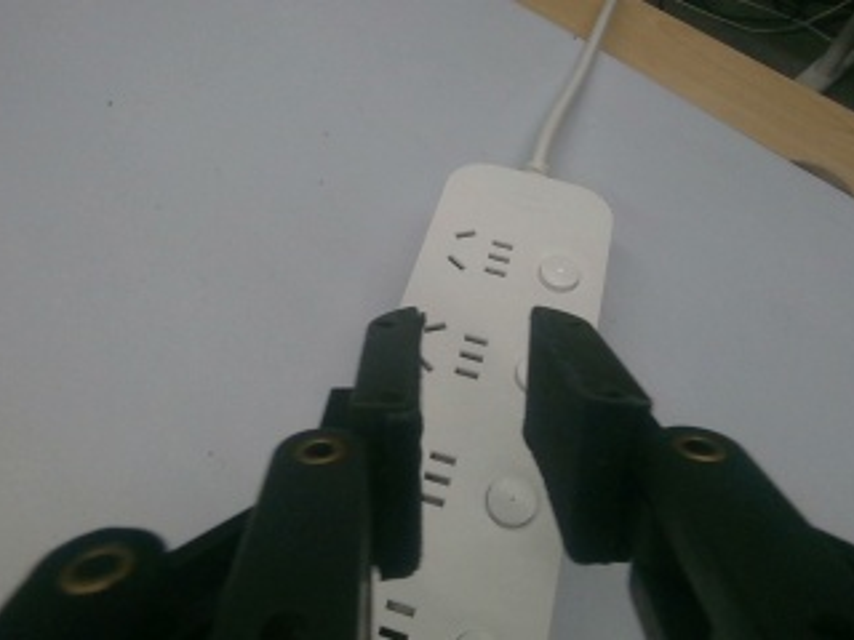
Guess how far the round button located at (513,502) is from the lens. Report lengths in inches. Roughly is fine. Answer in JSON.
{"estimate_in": 6}

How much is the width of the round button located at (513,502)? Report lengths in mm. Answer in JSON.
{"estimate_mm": 13}

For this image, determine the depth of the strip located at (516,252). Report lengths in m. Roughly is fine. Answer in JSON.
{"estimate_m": 0.21}

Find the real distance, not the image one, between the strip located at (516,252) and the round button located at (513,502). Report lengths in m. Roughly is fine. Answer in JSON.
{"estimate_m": 0.09}

